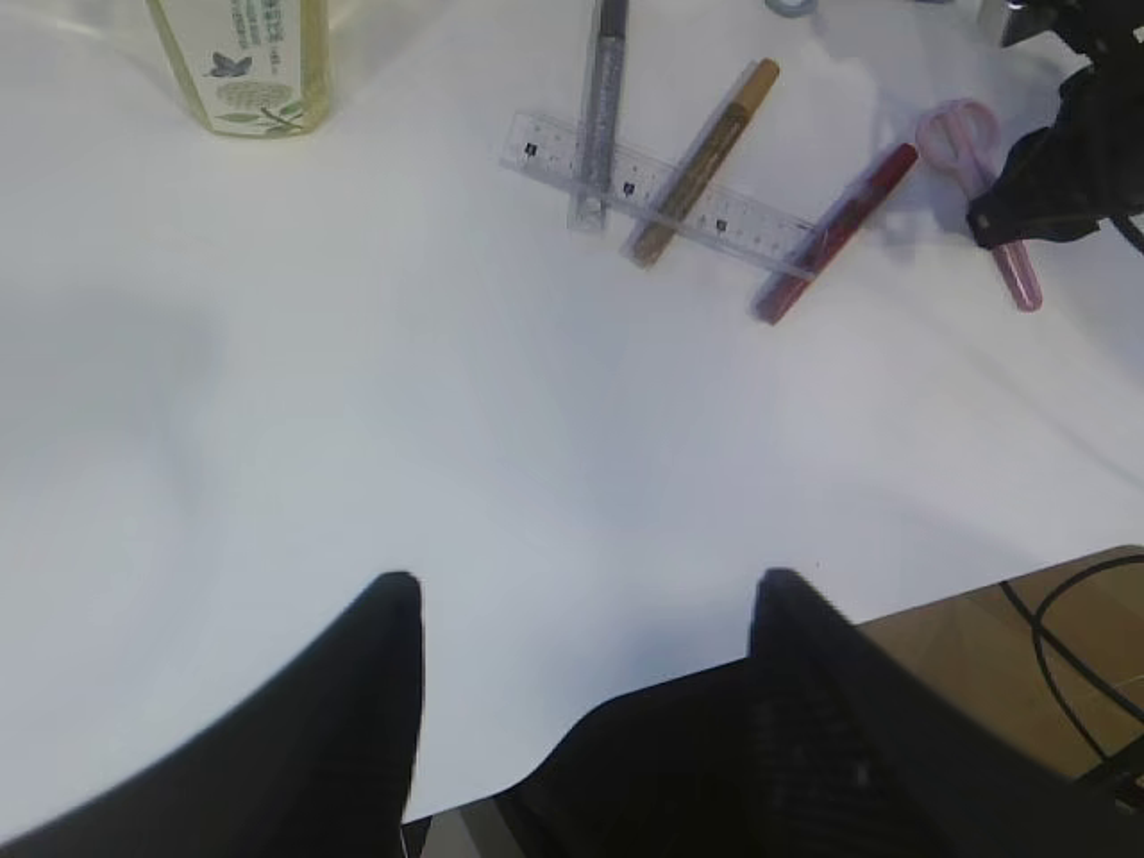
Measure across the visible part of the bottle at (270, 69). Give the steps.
Real span ≈ 5.8 cm
Edges: (174, 69), (328, 69)
Span in pixels = 328 − 174 = 154 px
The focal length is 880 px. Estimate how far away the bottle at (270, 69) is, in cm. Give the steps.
Distance = focal length × real span / span in pixels = 880 × 5.8 / 154 = 33.1 cm
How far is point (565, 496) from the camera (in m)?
0.41
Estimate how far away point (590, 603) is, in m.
0.41
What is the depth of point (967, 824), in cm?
6.4
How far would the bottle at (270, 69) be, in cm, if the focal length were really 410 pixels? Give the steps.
Distance = focal length × real span / span in pixels = 410 × 5.8 / 154 = 15.4 cm
